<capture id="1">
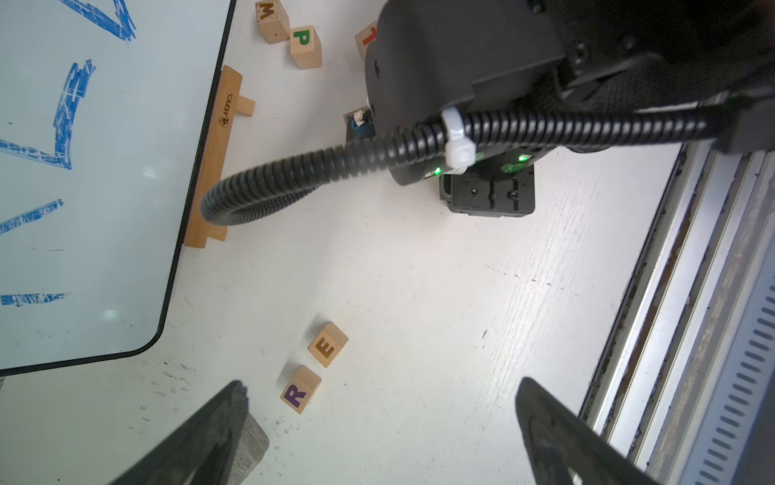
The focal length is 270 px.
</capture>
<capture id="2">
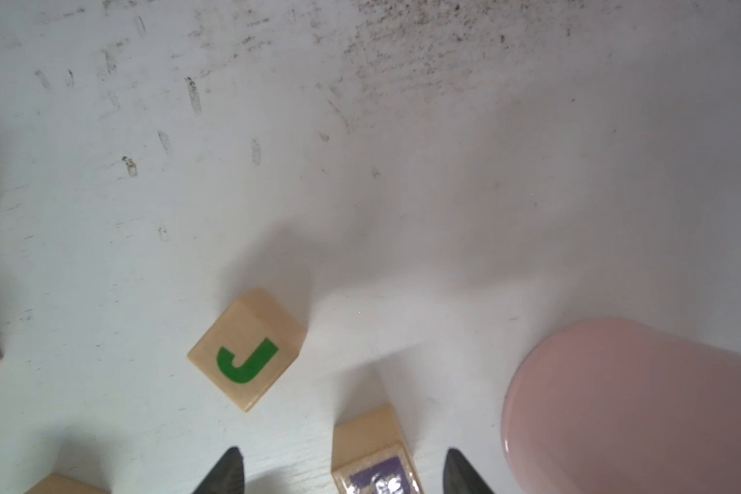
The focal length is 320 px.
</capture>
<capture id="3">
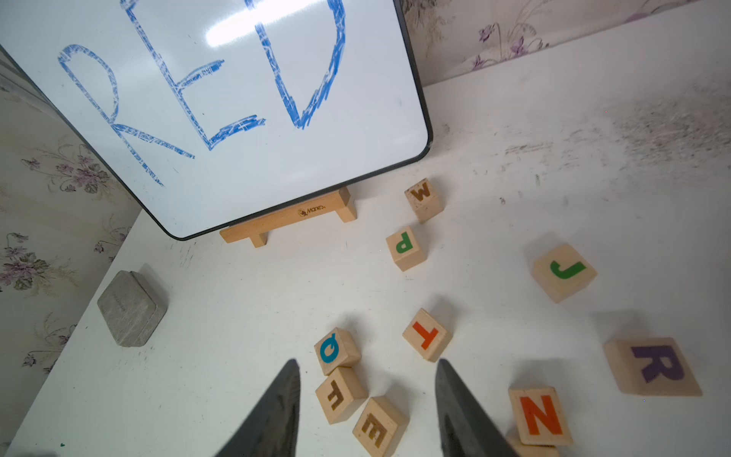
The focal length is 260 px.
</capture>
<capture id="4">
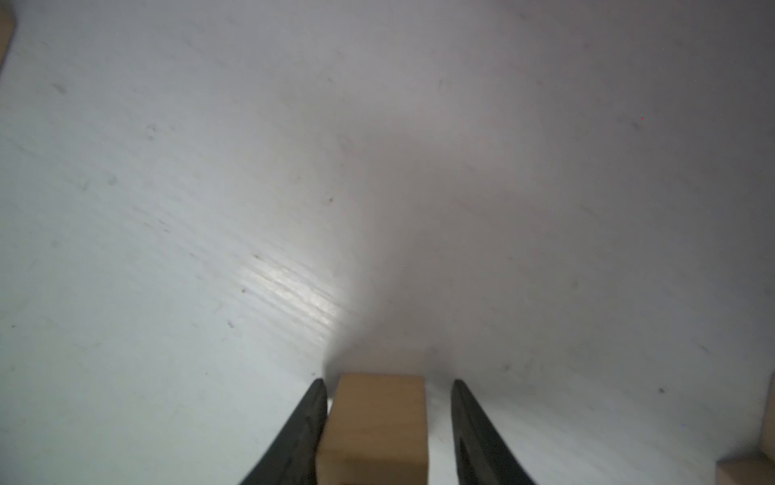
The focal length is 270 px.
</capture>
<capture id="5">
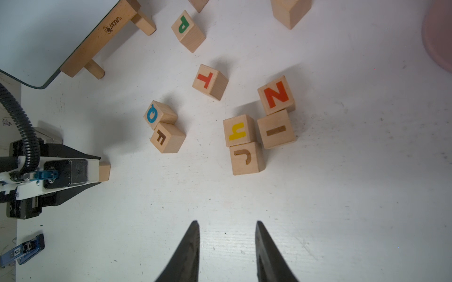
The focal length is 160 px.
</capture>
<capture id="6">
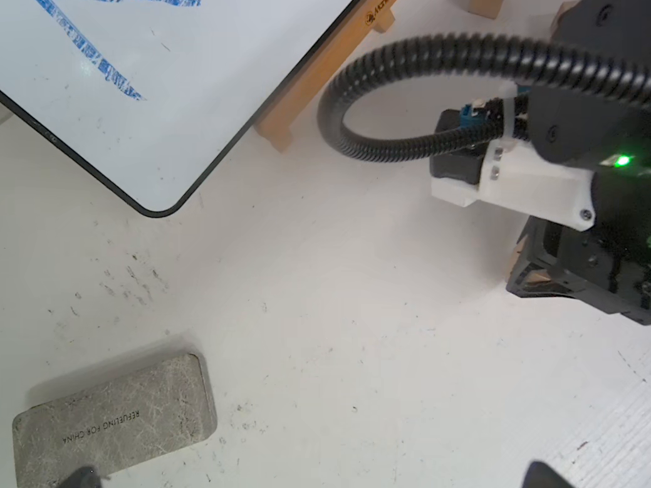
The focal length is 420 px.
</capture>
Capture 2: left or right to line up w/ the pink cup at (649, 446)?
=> Right
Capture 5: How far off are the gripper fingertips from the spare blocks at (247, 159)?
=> 8 centimetres
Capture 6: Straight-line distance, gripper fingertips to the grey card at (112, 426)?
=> 30 centimetres
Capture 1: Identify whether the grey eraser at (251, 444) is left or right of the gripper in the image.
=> Left
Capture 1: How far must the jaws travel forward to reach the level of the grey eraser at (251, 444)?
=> 11 centimetres
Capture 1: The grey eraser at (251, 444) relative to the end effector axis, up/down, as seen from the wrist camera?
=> Down by 25 centimetres
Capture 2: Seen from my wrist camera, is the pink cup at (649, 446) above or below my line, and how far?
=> Up by 1 centimetre
